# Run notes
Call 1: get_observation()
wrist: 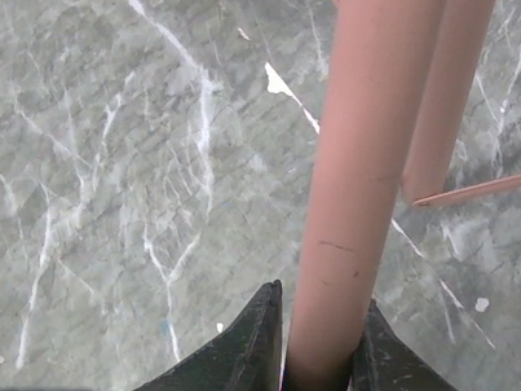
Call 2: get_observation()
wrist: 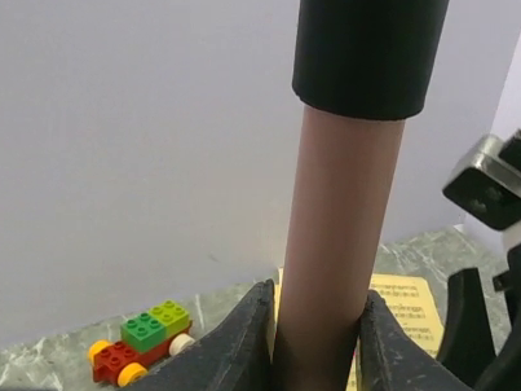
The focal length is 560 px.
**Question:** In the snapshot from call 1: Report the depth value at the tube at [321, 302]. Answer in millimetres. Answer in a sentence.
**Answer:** The tube at [321, 302] sits 98 millimetres from the camera.

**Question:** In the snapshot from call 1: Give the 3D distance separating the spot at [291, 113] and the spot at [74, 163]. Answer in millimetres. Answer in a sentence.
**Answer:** The 3D distance between the spot at [291, 113] and the spot at [74, 163] comes to 122 millimetres.

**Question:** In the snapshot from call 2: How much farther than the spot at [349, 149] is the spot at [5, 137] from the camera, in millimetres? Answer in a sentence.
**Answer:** With the spot at [349, 149] set to zero depth, the spot at [5, 137] sits at 431 millimetres.

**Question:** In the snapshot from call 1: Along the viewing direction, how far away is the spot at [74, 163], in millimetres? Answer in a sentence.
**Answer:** The distance between the lens and the spot at [74, 163] is 324 millimetres.

